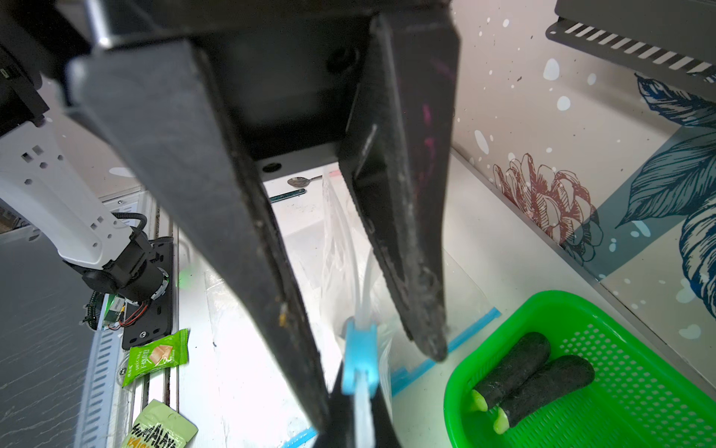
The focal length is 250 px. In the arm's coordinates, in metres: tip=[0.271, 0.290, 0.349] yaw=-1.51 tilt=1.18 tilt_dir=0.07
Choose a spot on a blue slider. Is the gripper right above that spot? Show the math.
Blue slider: pixel (360, 357)
Where the gripper would land: (359, 431)
Offset right in the picture ≈ 0.001 m
Offset up in the picture ≈ -0.003 m
Picture right, in the arm's axes = (cos(yaw), sin(yaw)) = (cos(-1.51), sin(-1.51)) = (0.061, -0.998)
Picture up, in the arm's axes = (-sin(yaw), cos(yaw)) = (0.998, 0.061)
Move = offset right × picture right + offset up × picture up = 0.001 × (0.061, -0.998) + (-0.003) × (0.998, 0.061) = (-0.003, -0.001) m
Goal = tip + move = (0.271, 0.290) + (-0.003, -0.001) = (0.268, 0.289) m
Distance to move = √((-0.003)² + (-0.001)²) = 0.003 m
Lined up (within 0.02 m)? 0.003 < 0.02, so yes
